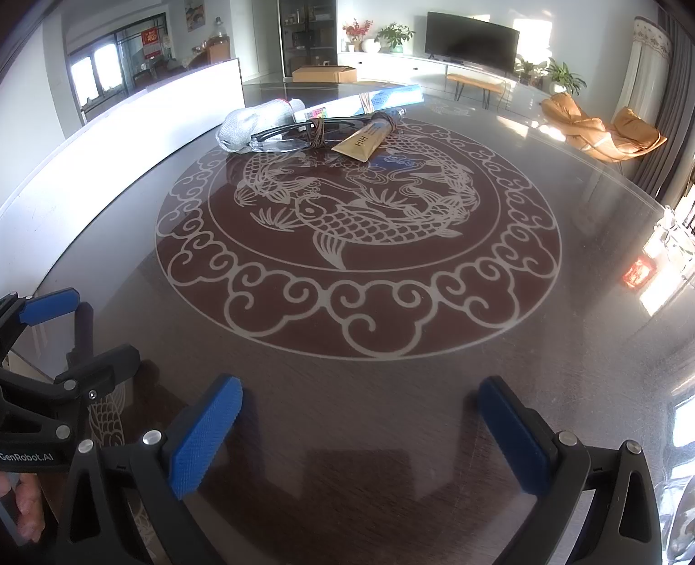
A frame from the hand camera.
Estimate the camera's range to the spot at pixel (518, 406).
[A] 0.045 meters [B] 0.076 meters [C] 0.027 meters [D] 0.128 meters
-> B
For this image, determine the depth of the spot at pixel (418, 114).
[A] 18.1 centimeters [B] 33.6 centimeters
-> B
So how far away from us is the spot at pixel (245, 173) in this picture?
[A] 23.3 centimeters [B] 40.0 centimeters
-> A
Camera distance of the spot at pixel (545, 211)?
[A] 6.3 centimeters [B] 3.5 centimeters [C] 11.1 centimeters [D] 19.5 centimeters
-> D
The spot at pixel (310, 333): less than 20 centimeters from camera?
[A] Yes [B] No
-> A
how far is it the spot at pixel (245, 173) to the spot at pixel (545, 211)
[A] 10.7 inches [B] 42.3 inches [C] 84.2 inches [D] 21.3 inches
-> A
